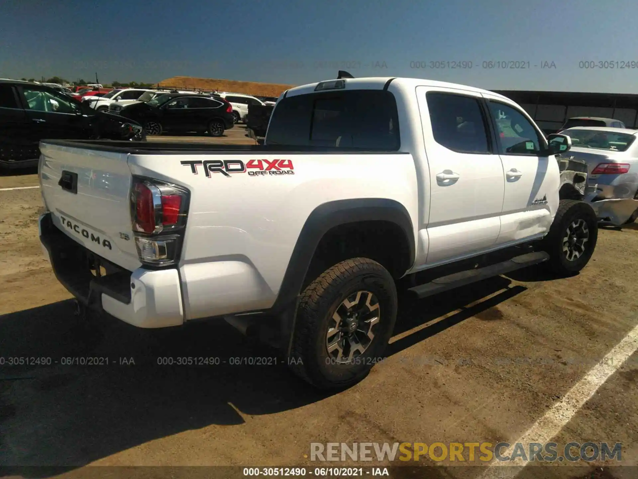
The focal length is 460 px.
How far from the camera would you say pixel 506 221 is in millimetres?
4164

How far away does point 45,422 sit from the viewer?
2.65m

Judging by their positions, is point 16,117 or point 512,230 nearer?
point 512,230

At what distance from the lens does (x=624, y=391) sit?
3.24 meters

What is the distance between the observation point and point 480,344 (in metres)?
3.81

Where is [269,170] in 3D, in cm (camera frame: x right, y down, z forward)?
(-26, -36, 244)

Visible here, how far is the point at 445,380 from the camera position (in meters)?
3.29

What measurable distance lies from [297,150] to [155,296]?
1548mm

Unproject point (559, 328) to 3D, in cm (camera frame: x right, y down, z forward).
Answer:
(217, 80, 416)

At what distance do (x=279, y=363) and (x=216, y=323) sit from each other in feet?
2.84

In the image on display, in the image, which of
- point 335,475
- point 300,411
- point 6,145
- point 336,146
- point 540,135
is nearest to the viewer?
point 335,475

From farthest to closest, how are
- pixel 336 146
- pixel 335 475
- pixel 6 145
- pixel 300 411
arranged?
pixel 6 145 → pixel 336 146 → pixel 300 411 → pixel 335 475

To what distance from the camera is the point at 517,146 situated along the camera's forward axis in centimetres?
433

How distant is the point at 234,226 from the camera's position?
2.32m

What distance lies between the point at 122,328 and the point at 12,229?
128 inches

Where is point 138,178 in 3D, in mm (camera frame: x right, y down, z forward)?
(-840, -284, 2148)

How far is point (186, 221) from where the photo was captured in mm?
2195

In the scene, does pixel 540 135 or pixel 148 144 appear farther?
pixel 540 135

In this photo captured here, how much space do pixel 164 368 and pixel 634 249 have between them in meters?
6.74

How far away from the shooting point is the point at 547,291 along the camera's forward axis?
503 centimetres

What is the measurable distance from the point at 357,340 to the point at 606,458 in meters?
1.56

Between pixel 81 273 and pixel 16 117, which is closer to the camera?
pixel 81 273

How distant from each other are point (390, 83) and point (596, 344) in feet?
9.11
